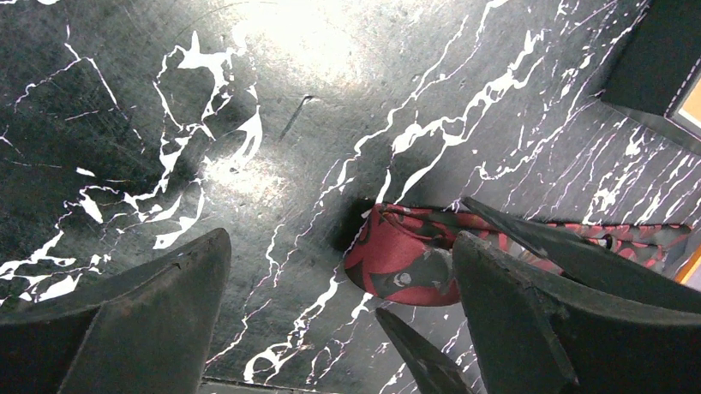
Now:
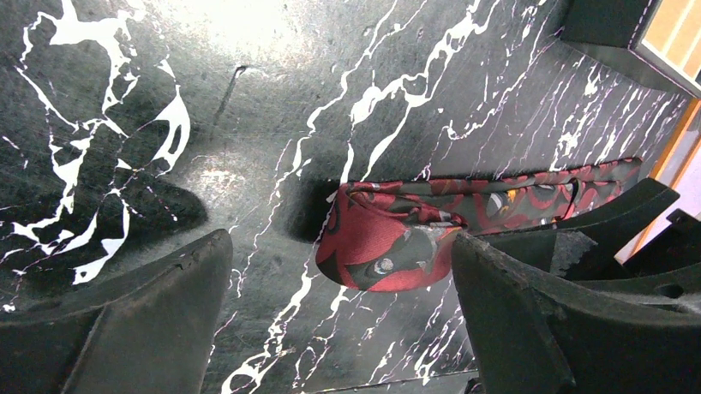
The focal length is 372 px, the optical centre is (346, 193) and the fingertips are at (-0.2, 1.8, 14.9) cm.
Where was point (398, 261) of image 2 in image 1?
[416, 277]
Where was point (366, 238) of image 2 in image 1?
[390, 252]
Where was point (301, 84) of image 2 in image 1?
[354, 115]
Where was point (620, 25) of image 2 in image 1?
[659, 94]
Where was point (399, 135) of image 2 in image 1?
[434, 169]
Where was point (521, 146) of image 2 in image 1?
[553, 195]
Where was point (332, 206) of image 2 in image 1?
[366, 222]
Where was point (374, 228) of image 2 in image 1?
[399, 245]
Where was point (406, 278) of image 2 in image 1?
[421, 294]
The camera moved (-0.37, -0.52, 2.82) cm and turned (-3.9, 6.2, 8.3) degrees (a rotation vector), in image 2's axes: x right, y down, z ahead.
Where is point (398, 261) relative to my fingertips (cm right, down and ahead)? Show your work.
Same point in image 1: (416, 277)
Lens distortion: small
Without the rotation = (416, 277) rotated by (3.9, -6.2, -8.3) degrees = (384, 242)
Parallax in y = 242 - 261 = -19 px
Pixels from centre = 242 - 193 = 49 px
Depth = (focal length * move down - pixels from centre * move ahead) / parallax = (372 * (-0.52) - 49 * 2.82) / (-19) = (-193.44 - 138.18) / (-19) = -331.62 / (-19) = 17.5 cm
Right of the camera = (x - centre x) * depth / focal length = (398 - 346) * 17.5 / 372 = 2.4 cm
Down from the camera = (y - centre y) * depth / focal length = (261 - 193) * 17.5 / 372 = 3.2 cm
From the fingertips = (right, down, depth) - fingertips = (2.4, 3.2, 17.5) - (-0.2, 1.8, 14.9) = (2.6, 1.4, 2.6) cm
Would the fingertips close on that exact spot? no
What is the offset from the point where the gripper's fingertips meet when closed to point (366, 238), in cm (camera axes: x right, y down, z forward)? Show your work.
Same point in image 1: (390, 252)
Lens distortion: small
Without the rotation = (390, 252) rotated by (3.9, -6.2, -8.3) degrees = (356, 222)
Parallax in y = 222 - 238 = -16 px
Pixels from centre = 222 - 193 = 29 px
Depth = (focal length * move down - pixels from centre * move ahead) / parallax = (372 * (-0.52) - 29 * 2.82) / (-16) = (-193.44 - 81.78) / (-16) = -275.22 / (-16) = 17.2 cm
Right of the camera = (x - centre x) * depth / focal length = (366 - 346) * 17.2 / 372 = 0.9 cm
Down from the camera = (y - centre y) * depth / focal length = (238 - 193) * 17.2 / 372 = 2.1 cm
From the fingertips = (right, down, depth) - fingertips = (0.9, 2.1, 17.2) - (-0.2, 1.8, 14.9) = (1.1, 0.3, 2.3) cm
Would the fingertips close on that exact spot? no
